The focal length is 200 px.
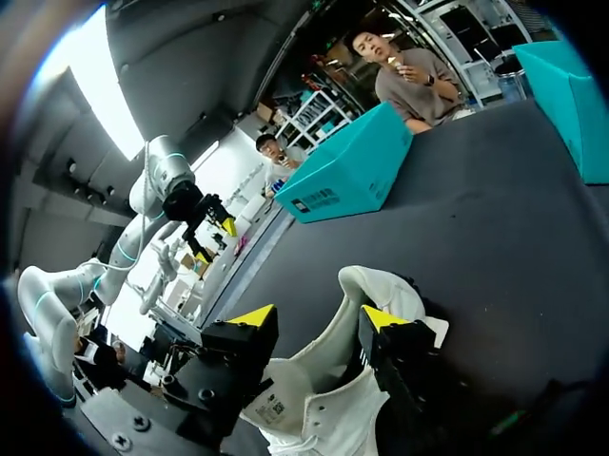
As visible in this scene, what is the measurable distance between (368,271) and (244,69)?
15.221 feet

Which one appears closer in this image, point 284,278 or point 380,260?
point 380,260

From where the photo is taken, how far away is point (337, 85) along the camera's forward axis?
8.800 ft

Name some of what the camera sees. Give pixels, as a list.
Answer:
- sneaker [371, 380]

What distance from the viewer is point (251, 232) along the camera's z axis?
5.089 ft

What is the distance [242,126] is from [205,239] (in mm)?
3018

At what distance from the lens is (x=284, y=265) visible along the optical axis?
595 millimetres

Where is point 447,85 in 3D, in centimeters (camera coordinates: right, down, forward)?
(66.3, -76.7, 65.6)

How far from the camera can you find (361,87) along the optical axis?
305.1cm

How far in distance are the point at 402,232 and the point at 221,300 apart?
101.9cm

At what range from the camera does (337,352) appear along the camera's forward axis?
17.5 centimetres

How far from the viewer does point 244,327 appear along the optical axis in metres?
0.080

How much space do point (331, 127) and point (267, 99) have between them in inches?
74.96

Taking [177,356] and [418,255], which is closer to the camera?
[418,255]

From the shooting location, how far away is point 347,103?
290.6 centimetres

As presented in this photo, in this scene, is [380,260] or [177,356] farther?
[177,356]

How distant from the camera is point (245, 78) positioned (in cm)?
309.6

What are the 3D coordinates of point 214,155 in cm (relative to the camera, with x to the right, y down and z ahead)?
(-257.2, -193.1, 414.7)
